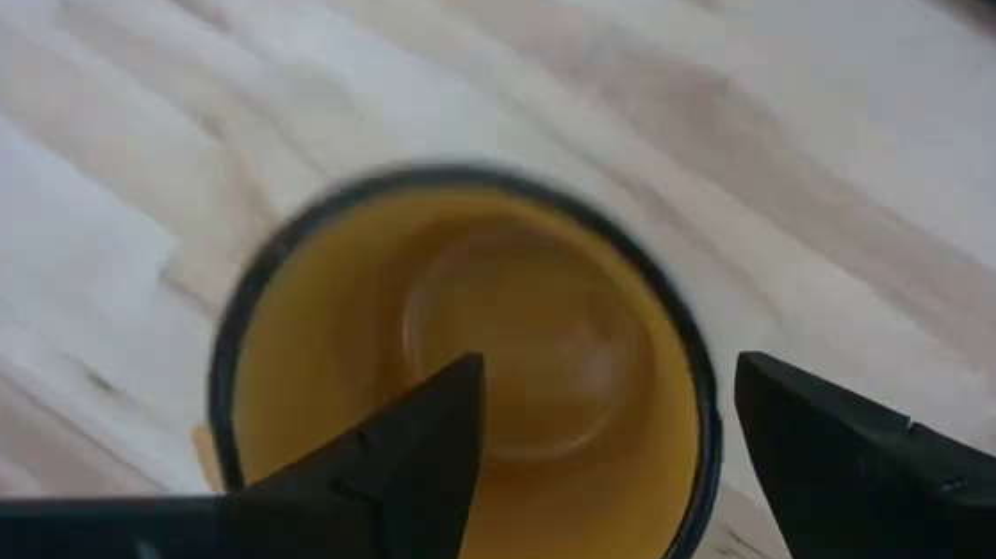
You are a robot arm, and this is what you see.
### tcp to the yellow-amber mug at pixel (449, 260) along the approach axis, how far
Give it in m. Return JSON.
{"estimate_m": 0.100}

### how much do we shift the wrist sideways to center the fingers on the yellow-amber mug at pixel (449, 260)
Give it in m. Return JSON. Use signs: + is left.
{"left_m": 0.049}

